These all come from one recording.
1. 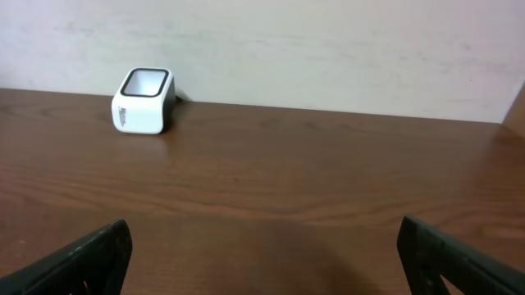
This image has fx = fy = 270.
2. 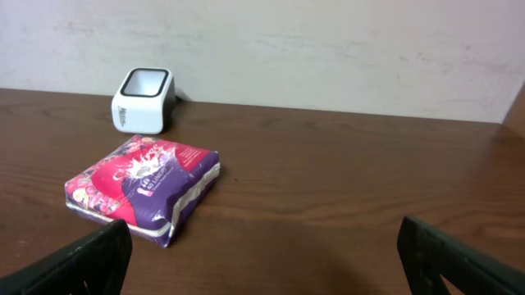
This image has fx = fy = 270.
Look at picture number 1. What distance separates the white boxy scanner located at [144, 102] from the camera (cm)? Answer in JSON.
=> {"estimate_cm": 44.4}
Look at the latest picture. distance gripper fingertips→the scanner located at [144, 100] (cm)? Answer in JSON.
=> {"estimate_cm": 41.6}
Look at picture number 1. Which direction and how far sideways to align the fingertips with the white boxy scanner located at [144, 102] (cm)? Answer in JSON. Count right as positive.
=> {"right_cm": -19.6}
